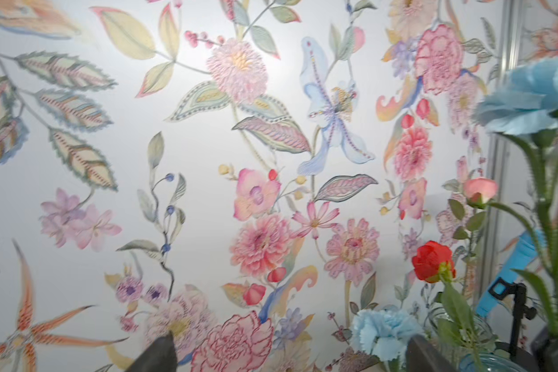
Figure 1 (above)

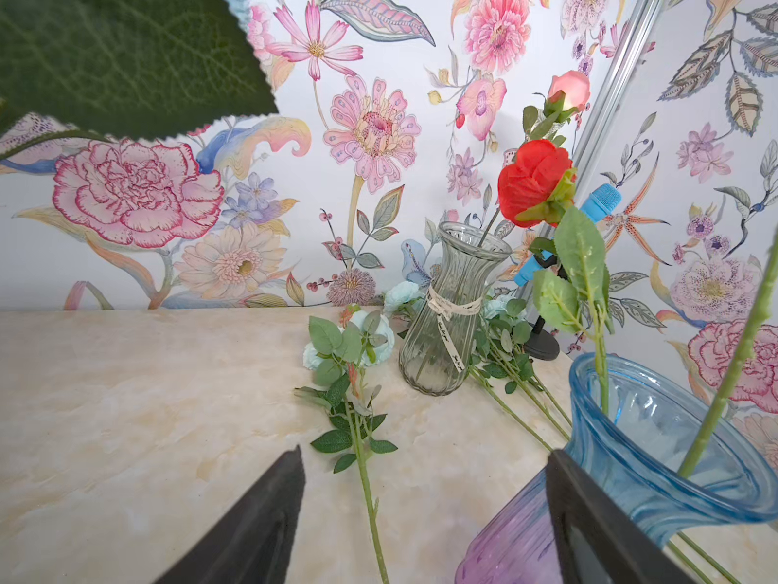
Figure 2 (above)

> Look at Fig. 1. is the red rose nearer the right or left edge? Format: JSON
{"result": "right"}
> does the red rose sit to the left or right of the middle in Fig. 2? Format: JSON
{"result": "right"}
